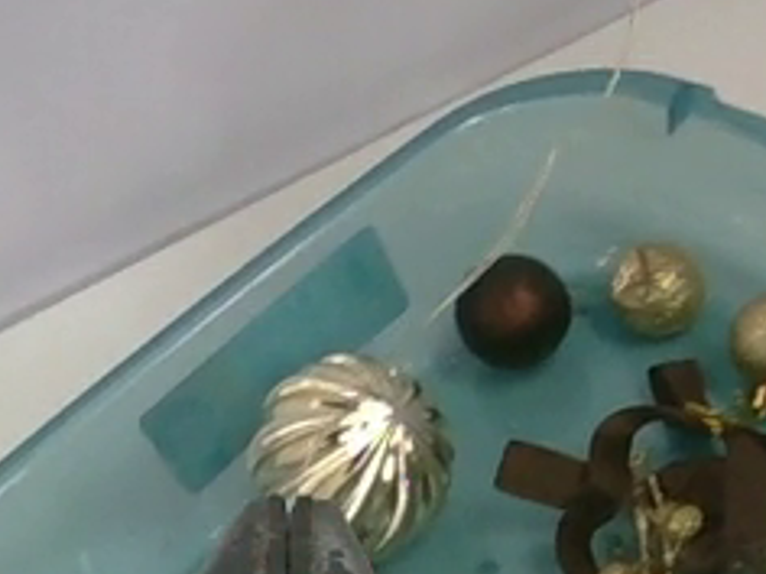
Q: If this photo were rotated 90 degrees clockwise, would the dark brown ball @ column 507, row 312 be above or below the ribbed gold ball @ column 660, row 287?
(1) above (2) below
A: 1
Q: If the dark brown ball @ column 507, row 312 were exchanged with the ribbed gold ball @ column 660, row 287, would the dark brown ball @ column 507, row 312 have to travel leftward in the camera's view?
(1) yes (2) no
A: 2
